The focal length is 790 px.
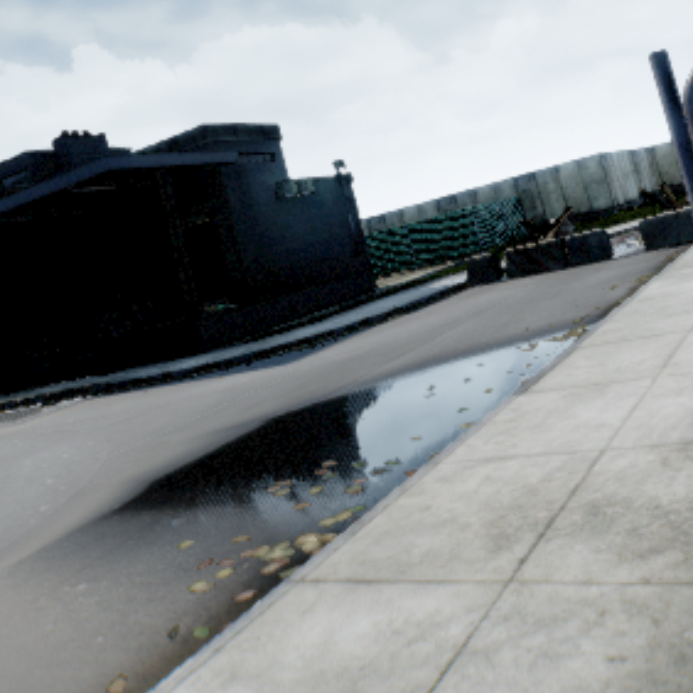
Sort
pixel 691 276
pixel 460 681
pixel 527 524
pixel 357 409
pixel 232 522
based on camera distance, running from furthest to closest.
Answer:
pixel 691 276 > pixel 357 409 > pixel 232 522 > pixel 527 524 > pixel 460 681

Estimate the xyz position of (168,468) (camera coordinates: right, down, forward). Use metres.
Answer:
(-2.12, 1.36, 10.06)

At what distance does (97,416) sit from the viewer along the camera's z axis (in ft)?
55.2

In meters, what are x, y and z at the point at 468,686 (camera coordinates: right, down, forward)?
(0.50, 1.31, 3.45)

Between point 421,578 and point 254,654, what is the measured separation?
938mm

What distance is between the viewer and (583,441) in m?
6.02

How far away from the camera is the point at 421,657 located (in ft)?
12.4

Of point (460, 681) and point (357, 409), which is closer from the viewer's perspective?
point (460, 681)

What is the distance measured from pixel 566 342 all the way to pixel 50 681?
7.89 meters

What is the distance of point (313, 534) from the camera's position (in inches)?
248

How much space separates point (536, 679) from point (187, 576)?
3434 millimetres

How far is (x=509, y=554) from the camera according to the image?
4.51 metres

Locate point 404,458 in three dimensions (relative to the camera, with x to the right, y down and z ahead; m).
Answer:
(0.56, 0.97, 7.66)

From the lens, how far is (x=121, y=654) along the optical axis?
17.1 ft

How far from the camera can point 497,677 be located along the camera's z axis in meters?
3.45

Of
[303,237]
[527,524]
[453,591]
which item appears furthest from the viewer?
[303,237]

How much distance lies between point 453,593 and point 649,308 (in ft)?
25.1

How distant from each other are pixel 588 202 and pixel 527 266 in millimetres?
19622

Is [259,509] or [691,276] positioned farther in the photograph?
[691,276]

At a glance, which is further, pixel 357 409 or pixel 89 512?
pixel 357 409

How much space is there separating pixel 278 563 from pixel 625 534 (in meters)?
2.53

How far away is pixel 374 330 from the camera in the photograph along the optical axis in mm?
19036

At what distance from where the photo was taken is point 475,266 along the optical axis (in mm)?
23519
